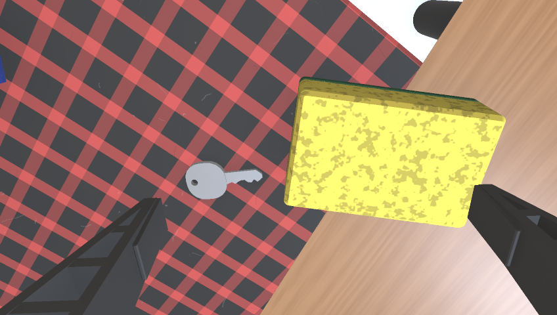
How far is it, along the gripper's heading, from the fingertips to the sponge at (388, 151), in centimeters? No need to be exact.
5 cm

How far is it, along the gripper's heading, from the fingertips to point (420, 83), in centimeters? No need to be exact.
8 cm

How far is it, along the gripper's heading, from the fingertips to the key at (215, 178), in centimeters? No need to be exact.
8 cm

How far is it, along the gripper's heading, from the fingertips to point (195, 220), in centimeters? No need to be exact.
8 cm

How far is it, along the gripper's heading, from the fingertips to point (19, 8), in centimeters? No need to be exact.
9 cm

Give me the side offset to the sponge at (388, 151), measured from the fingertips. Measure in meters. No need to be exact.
right 0.04 m

